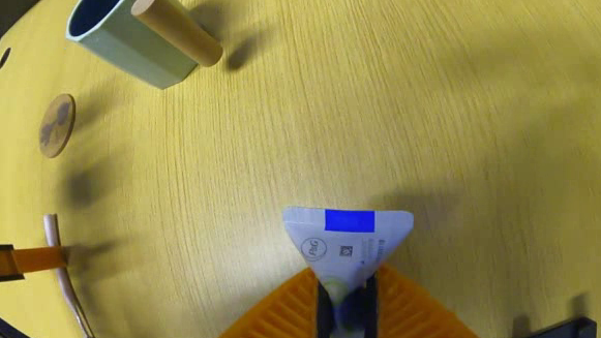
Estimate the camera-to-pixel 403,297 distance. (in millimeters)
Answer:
approx. 114 mm
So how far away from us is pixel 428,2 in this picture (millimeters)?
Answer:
approx. 205 mm
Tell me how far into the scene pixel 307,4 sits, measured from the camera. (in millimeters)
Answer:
approx. 240 mm
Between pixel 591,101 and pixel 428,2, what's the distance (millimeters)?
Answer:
approx. 148 mm
